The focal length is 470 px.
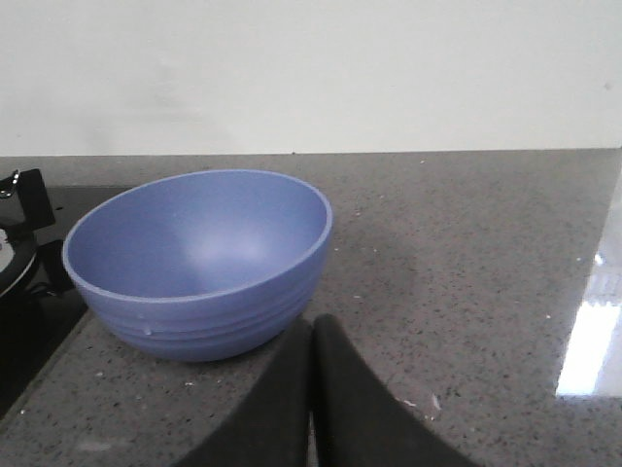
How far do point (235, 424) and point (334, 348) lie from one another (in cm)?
2.9

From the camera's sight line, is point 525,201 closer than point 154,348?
No

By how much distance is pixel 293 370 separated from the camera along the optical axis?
0.087 meters

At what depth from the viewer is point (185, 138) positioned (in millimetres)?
580

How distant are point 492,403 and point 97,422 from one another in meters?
0.200

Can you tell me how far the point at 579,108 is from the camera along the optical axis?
53.2 cm

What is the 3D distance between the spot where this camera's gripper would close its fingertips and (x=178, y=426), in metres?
0.155

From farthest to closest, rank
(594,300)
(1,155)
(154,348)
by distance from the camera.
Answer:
(1,155) → (594,300) → (154,348)

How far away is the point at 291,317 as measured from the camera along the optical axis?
24.9cm

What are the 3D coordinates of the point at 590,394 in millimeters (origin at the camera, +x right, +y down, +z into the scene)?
(142, 88, 246)

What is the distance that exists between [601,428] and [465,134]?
0.385 m

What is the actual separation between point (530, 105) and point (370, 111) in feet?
0.577

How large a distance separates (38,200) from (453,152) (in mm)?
413

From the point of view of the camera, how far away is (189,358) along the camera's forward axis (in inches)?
9.49

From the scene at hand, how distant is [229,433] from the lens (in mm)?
69

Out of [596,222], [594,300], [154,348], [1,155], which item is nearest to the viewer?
[154,348]

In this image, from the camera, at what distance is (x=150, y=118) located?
1.869 ft

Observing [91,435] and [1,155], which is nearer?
[91,435]

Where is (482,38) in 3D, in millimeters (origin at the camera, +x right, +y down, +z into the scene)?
(176, -194, 503)

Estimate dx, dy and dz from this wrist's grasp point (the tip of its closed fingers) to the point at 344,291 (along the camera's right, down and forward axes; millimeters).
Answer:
(20, 15, 211)

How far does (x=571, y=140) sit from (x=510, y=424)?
0.423m

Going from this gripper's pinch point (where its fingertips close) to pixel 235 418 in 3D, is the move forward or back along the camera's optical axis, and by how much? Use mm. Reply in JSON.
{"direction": "back", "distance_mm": 44}

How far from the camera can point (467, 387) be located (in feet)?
0.829

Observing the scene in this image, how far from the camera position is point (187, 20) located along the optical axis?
513 millimetres

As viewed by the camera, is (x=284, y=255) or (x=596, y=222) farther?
(x=596, y=222)

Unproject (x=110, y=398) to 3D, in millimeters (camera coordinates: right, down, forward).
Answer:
(-109, 93, 256)

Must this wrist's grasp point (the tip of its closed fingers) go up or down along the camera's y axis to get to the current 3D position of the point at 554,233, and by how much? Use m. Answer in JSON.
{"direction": "up", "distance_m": 0.024}
